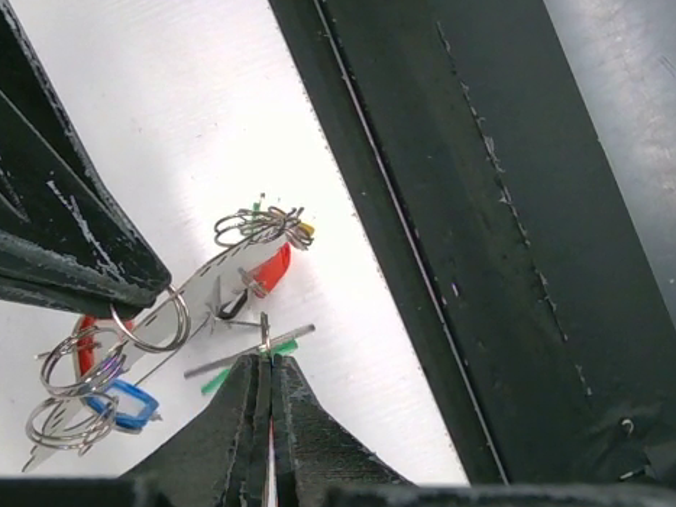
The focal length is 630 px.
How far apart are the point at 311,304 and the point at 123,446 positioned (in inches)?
5.75

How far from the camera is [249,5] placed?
40.1 centimetres

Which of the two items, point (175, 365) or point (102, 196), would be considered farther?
point (175, 365)

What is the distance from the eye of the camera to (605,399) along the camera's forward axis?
39.6cm

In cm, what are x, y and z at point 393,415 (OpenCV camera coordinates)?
(3.3, 9.9, 38.5)

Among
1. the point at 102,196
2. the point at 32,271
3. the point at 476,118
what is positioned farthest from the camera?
the point at 476,118

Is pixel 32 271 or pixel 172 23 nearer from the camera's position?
pixel 32 271

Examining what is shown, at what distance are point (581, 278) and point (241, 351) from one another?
21.4 cm

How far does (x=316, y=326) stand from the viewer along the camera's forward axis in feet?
1.268

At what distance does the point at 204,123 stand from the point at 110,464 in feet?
0.720

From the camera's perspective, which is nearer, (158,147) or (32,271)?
(32,271)

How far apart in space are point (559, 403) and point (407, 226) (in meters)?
0.143

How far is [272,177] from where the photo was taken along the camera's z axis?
1.288 ft

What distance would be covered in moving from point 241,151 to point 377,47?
10.8 centimetres

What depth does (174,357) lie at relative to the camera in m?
0.378

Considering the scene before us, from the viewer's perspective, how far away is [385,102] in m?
0.404

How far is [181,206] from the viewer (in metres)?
0.387

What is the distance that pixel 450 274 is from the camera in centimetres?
39.8

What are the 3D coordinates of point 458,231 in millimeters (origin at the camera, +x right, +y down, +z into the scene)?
(73, -13, 400)

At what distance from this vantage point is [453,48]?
409 millimetres

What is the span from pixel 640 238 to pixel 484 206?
9.9 cm

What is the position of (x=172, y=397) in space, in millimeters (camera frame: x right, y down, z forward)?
(-102, 89, 376)

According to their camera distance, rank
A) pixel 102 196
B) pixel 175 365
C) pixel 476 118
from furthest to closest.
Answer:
pixel 476 118
pixel 175 365
pixel 102 196
